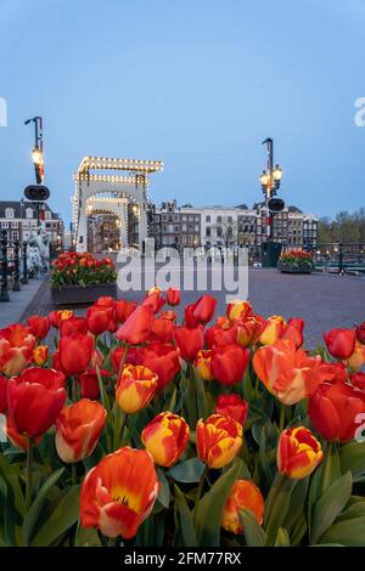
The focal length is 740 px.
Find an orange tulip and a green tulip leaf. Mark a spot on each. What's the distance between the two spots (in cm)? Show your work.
Orange tulip: at (119, 493), depth ≈ 70.1 cm
Green tulip leaf: at (214, 508), depth ≈ 73.2 cm
Offset across the image ≈ 9.4 cm
Depth offset = 73.2 − 70.1 = 3.1 cm
Total distance = √(offset across the image² + depth offset²) = √(9.4² + 3.1²) = 9.9 cm
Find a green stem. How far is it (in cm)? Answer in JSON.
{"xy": [29, 474], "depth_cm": 73.8}
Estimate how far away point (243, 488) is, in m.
0.743
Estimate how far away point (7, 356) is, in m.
0.823
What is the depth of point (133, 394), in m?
0.758
